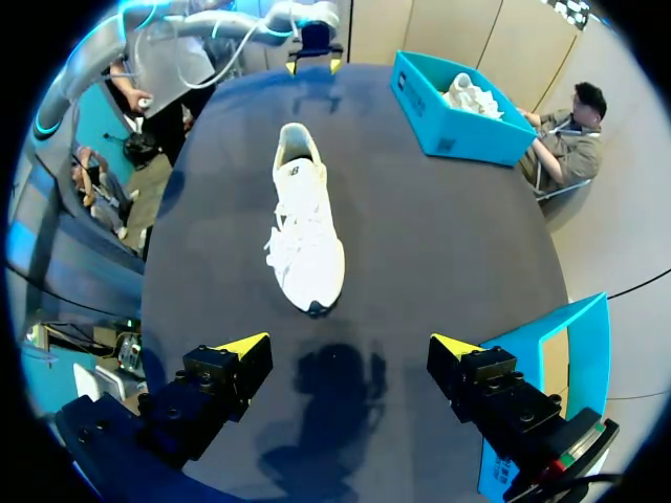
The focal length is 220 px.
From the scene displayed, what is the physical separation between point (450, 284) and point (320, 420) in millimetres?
305

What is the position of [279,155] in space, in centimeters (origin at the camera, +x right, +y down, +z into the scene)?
(-11.3, -16.3, 31.4)

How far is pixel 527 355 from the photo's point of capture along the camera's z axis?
28.6cm

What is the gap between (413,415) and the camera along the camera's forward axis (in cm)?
27.2

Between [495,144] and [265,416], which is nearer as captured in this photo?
[265,416]

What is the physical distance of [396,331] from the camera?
12.53 inches

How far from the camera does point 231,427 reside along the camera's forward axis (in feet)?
0.798

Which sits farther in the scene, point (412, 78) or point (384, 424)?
point (412, 78)

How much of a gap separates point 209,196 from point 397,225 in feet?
1.268

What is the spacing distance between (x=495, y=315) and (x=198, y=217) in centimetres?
60.2

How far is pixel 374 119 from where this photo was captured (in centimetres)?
48.2

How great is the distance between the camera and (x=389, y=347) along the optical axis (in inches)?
12.19

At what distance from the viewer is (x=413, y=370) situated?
0.298 m

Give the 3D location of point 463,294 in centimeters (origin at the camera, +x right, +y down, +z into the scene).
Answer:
(19.5, 6.5, 34.2)

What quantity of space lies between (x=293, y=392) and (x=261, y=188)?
36.7 cm

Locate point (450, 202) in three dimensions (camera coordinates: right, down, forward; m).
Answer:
(0.201, -0.111, 0.405)

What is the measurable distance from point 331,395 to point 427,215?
34.8 centimetres

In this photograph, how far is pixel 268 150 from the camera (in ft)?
1.411

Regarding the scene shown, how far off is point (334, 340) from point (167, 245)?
0.386 metres

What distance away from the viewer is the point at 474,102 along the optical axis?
43.0 centimetres

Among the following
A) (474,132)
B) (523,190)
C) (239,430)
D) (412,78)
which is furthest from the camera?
(523,190)

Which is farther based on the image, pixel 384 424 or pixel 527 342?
pixel 527 342

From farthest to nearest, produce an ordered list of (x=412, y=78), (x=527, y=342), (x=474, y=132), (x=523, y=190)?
1. (x=523, y=190)
2. (x=412, y=78)
3. (x=474, y=132)
4. (x=527, y=342)
